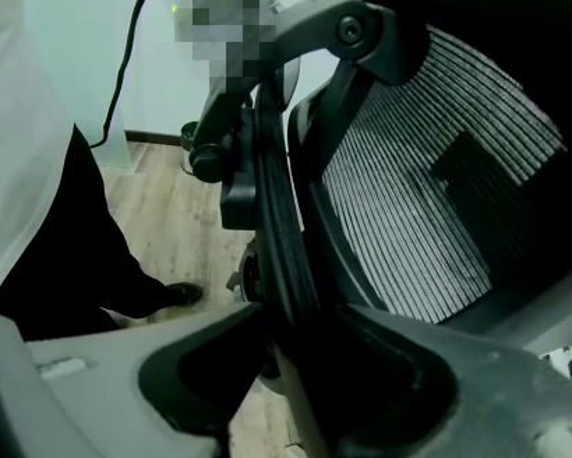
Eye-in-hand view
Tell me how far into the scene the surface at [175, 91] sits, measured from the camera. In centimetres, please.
It's 117.7 centimetres away.
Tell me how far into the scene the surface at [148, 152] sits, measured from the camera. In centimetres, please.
It's 139.6 centimetres away.
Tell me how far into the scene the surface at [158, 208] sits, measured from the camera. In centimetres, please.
It's 119.9 centimetres away.
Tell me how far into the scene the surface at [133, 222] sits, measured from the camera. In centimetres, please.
It's 110.2 centimetres away.
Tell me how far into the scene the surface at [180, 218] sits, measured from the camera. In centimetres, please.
It's 121.9 centimetres away.
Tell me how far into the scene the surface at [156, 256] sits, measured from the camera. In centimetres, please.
It's 105.9 centimetres away.
